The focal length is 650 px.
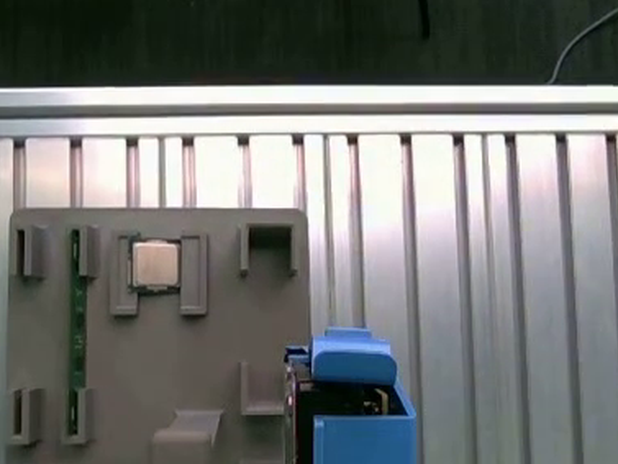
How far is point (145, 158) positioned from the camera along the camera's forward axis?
466 millimetres

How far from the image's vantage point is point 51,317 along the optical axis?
435mm

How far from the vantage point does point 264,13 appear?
1.361m

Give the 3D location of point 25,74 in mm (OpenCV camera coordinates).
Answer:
(-561, -310, 1299)

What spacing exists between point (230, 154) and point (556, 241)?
0.248 m

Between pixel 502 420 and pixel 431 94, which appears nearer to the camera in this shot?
pixel 502 420

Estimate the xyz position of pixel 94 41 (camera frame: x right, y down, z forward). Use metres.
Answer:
(-0.429, -0.378, 1.321)

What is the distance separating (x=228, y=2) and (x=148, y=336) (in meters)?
1.066

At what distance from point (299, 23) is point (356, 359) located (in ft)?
4.329

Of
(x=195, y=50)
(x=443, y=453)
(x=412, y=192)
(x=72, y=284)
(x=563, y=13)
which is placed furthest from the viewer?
(x=563, y=13)

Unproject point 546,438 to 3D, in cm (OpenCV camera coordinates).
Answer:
(17.2, 14.9, 45.9)

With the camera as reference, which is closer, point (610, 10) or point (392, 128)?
point (392, 128)

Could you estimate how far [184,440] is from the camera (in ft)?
0.992

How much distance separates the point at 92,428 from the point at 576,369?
1.133 feet

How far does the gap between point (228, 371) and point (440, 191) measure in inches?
7.92

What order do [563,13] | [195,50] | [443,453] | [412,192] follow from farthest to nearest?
[563,13] → [195,50] → [412,192] → [443,453]

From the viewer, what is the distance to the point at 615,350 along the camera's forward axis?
1.554 ft

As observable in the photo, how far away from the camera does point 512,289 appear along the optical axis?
0.475 metres

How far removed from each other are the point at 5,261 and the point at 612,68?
1.346 m

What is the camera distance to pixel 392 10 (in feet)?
4.555

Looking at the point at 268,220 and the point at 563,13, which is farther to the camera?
the point at 563,13

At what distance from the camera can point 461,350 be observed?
46.5 centimetres

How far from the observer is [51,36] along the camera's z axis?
1316 mm
